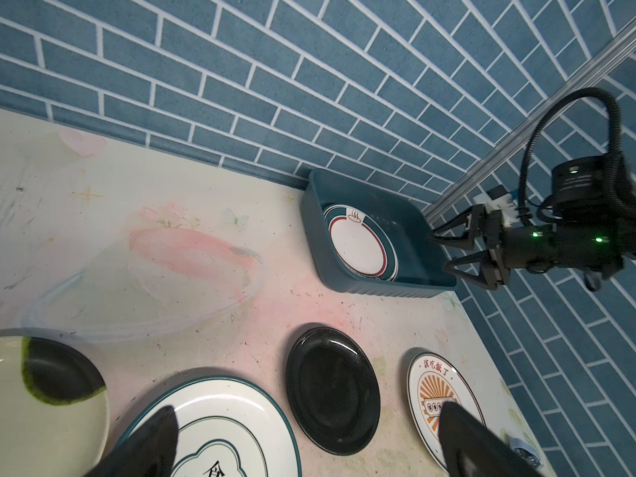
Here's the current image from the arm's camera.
Depth of the spot at <287, 59> from the viewer? Roughly is fine.
Approx. 43 cm.
Is the spot at <502, 214> farther from the camera than the spot at <158, 419>, or is it the other way around?
The spot at <502, 214>.
What's the distance from my viewpoint to the spot at <526, 340>? Roughly is fine.
Approx. 65 cm.
